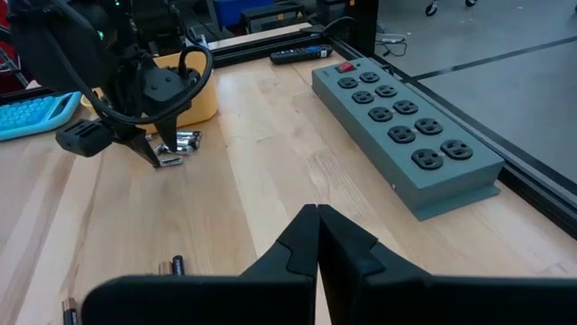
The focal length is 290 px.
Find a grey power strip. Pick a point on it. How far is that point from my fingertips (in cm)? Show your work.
Where the fingertips would meet: pixel (318, 213), depth ≈ 10.9 cm
Grey power strip: pixel (439, 167), depth ≈ 31.3 cm
Ahead = object depth − fingertip depth = 31.3 − 10.9 = 20.4 cm
Right of the fingertips ≈ 15.1 cm
Down from the fingertips ≈ -1.5 cm
Total distance = √(ahead² + right² + down²) = √(20.4² + 15.1² + (-1.5)²) = 25.4 cm
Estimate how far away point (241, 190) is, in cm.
37.5
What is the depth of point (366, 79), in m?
0.47
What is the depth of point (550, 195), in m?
0.30
